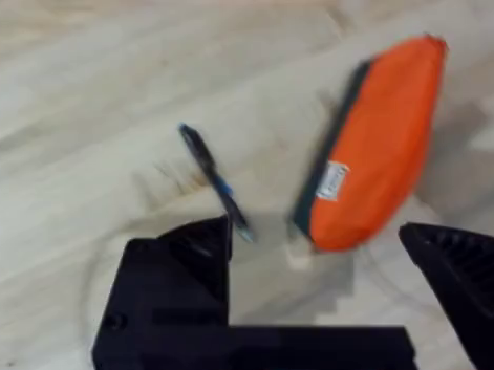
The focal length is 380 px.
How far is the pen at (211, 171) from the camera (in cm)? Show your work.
True size ≈ 14.4 cm
Endpoints: (183, 123), (253, 242)
Size in pixels = √((253 − 183)² + (242 − 123)²) = 138 px
Depth = focal length × true size / size in pixels = 380 × 14.4 / 138 = 39.7 cm
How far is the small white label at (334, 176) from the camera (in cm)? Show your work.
True size ≈ 3.5 cm
Endpoints: (326, 199), (339, 163)
Size in pixels = √((339 − 326)² + (199 − 163)²) = 38 px
Depth = focal length × true size / size in pixels = 380 × 3.5 / 38 = 35.0 cm
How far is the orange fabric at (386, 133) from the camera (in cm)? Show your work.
True size ≈ 21.5 cm
Endpoints: (344, 249), (421, 37)
Size in pixels = √((421 − 344)² + (249 − 37)²) = 226 px
Depth = focal length × true size / size in pixels = 380 × 21.5 / 226 = 36.2 cm
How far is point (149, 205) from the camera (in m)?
0.39
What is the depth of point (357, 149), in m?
0.34
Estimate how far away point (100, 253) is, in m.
0.38
